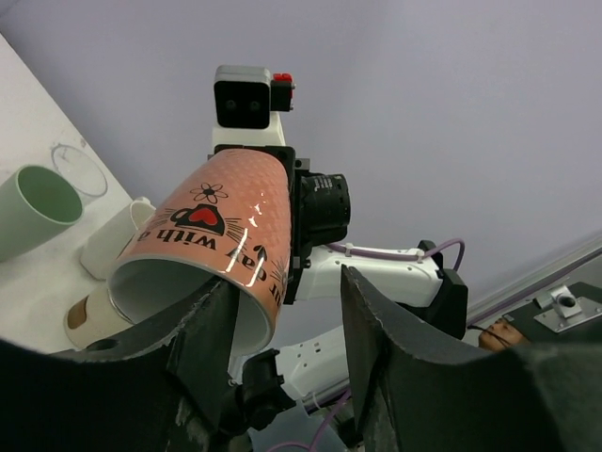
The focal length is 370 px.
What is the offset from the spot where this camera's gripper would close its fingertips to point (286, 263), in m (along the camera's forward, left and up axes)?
(0.010, 0.001, 0.010)

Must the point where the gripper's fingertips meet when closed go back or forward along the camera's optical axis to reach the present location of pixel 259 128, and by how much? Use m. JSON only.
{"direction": "forward", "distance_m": 0.143}

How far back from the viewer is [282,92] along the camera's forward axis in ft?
0.93

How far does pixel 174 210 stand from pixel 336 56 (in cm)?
64.2

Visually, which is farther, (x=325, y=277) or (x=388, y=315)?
(x=325, y=277)

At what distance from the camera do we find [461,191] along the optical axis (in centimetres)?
75.0

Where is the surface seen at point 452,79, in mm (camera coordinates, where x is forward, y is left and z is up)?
(692, -278, 284)

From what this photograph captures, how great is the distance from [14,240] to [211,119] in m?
0.44

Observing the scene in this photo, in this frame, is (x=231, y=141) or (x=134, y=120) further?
(x=134, y=120)

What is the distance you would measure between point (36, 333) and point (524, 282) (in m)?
0.86

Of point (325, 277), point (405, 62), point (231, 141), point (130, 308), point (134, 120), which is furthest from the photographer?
point (134, 120)

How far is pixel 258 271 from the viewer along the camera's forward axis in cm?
13.7

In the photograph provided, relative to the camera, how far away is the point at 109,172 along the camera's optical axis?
0.71 meters

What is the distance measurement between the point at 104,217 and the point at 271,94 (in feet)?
1.58

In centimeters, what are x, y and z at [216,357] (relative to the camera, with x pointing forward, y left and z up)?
(11.2, 2.8, -3.9)

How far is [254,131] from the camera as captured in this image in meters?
0.29

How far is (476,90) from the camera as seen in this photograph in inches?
27.37

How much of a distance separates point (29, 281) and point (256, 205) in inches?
16.97

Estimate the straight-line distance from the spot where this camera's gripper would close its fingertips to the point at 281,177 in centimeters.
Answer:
6.6

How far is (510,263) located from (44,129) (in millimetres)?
934

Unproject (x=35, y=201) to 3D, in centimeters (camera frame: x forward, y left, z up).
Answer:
(43.3, 32.4, 3.2)

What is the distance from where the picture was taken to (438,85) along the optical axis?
696mm

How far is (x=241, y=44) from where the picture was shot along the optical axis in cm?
69.9

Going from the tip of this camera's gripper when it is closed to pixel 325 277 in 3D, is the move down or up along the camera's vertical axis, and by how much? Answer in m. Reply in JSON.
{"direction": "down", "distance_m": 0.031}

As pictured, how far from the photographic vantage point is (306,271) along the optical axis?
409mm

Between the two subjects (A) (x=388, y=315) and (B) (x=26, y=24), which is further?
(B) (x=26, y=24)

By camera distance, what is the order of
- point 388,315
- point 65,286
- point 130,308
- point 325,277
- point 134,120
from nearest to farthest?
1. point 388,315
2. point 130,308
3. point 325,277
4. point 65,286
5. point 134,120
